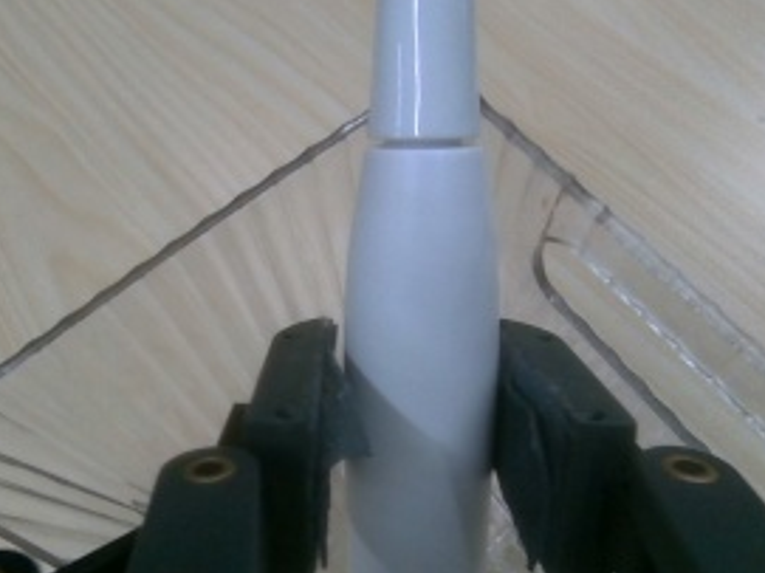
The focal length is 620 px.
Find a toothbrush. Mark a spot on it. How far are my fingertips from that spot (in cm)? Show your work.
Where the fingertips would meet: pixel (403, 363), depth ~ 11.2 cm
Toothbrush: pixel (419, 331), depth ~ 8.4 cm
Forward = object depth - fingertip depth = 8.4 - 11.2 = -2.8 cm
Right of the fingertips ~ 0.0 cm
Down from the fingertips ~ -0.6 cm
Total distance = sqrt(forward**2 + right**2 + down**2) = sqrt((-2.8)**2 + 0.0**2 + (-0.6)**2) = 2.9 cm
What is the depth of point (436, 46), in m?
0.08
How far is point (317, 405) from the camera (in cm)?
7.7
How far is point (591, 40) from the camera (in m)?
0.24
